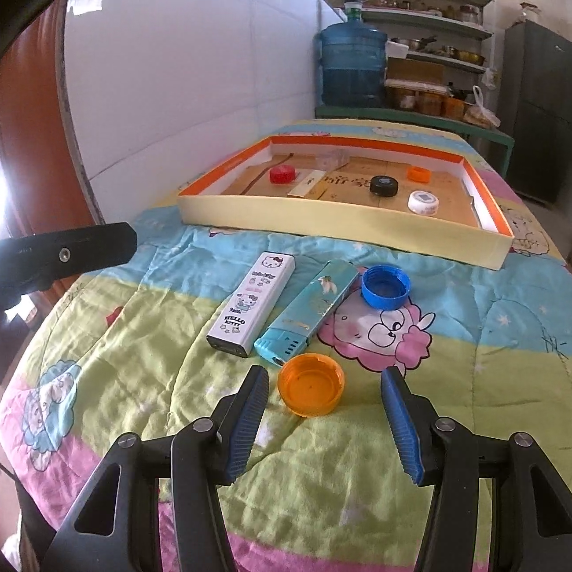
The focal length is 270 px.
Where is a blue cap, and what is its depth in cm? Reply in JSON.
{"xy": [384, 284], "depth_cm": 17.2}
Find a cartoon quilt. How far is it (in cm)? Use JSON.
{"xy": [506, 350], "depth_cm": 13.9}
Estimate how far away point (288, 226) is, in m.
0.213
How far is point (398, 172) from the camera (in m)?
0.319
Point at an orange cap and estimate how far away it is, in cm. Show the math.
Position in the image: (310, 380)
Opposite edges: (277, 385), (344, 385)
Size in pixels = 344 − 277 = 67 px
True size ≈ 3.0 cm
Distance = focal length × true size ÷ size in pixels = 270 × 3.0 ÷ 67 = 12.1 cm
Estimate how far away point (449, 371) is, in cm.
13.3
